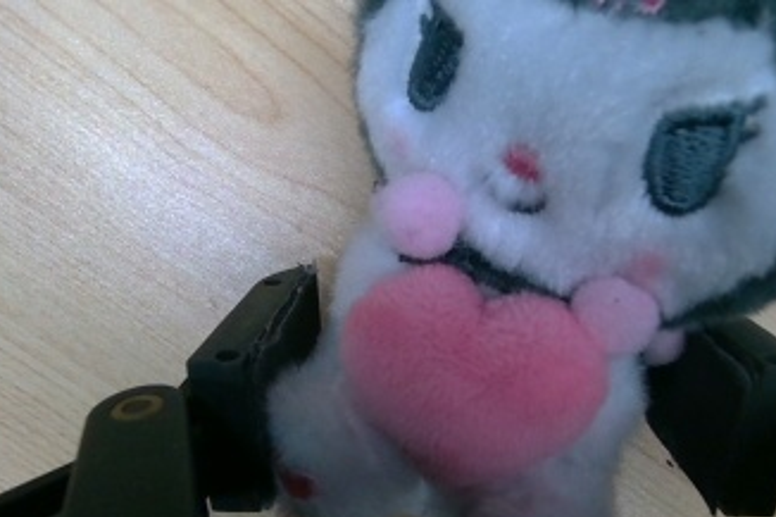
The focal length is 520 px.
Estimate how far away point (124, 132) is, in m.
0.101
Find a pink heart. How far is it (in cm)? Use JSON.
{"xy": [472, 370], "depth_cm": 5.8}
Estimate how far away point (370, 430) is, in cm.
6.4
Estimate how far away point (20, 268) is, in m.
0.106
